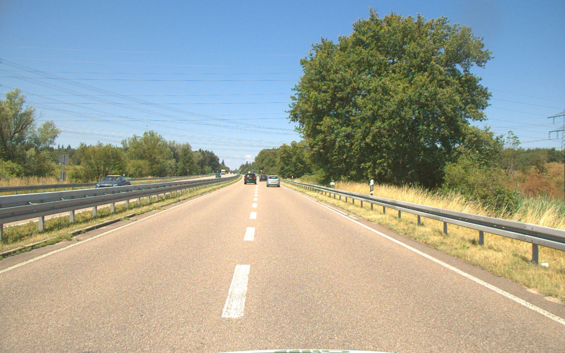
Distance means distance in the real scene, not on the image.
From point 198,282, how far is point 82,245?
15.5 feet

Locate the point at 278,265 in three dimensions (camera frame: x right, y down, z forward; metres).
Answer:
(-0.15, 1.50, 8.09)

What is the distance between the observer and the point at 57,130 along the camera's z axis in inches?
2396

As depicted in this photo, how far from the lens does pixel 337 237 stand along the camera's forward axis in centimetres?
1184

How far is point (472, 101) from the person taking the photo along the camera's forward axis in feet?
141

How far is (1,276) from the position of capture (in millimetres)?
7128

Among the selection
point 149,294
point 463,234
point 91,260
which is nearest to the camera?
point 149,294

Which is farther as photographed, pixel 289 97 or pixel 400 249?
pixel 289 97

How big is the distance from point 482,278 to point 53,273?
656 centimetres

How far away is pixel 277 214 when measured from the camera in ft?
61.6

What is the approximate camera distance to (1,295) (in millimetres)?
6004

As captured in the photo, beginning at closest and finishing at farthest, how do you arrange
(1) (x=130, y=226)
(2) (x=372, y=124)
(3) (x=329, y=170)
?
(1) (x=130, y=226)
(2) (x=372, y=124)
(3) (x=329, y=170)

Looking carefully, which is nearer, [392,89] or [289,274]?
[289,274]

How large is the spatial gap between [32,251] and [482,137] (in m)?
34.4

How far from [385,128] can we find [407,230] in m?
26.9

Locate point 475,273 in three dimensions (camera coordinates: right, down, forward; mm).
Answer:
(3000, 1520, 7576)

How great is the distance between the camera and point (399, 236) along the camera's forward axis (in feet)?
40.0

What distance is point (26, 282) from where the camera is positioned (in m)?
6.76

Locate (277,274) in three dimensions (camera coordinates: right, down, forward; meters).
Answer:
(-0.15, 1.50, 7.46)

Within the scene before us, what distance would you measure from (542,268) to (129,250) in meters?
7.58

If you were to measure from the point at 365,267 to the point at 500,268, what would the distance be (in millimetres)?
2178

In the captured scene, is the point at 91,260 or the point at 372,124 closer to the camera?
the point at 91,260

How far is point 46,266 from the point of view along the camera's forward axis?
7.87 meters
